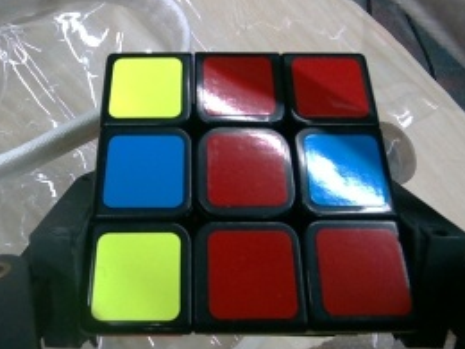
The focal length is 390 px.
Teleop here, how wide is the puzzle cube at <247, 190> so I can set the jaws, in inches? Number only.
2.4
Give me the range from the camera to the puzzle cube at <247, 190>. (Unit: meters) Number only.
0.079
